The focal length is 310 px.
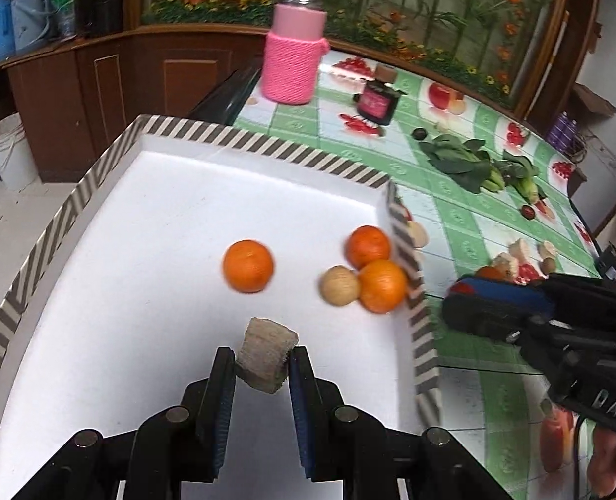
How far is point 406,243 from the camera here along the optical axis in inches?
8.33

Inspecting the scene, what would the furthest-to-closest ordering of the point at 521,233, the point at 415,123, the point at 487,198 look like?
the point at 415,123 → the point at 487,198 → the point at 521,233

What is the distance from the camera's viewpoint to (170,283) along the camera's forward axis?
16.5 centimetres

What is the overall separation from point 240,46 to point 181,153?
1044 millimetres

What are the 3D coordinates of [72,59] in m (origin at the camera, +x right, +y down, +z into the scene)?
(-0.852, -0.780, 0.742)

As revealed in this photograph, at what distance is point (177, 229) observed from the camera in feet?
0.626

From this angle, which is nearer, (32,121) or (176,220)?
(176,220)

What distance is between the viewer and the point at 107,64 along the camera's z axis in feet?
2.870

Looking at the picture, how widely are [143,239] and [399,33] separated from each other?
134.4cm

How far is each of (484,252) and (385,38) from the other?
45.68 inches

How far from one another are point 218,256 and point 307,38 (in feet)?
1.044

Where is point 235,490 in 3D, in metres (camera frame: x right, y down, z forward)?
(-0.030, 0.111, 0.107)

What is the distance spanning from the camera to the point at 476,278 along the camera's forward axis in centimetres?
14.4

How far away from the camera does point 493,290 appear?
13.6cm

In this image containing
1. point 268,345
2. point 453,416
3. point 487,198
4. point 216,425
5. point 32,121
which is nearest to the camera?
point 216,425

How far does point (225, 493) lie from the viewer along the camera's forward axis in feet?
0.342

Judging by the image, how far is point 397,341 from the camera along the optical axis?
186 mm

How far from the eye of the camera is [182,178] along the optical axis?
22.3cm

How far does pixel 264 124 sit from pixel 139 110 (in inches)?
46.10

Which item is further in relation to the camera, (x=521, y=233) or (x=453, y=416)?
(x=521, y=233)

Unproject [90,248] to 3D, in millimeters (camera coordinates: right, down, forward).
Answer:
(-136, -4, 158)

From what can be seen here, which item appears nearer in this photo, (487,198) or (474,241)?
(474,241)

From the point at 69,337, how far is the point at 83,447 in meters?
0.101
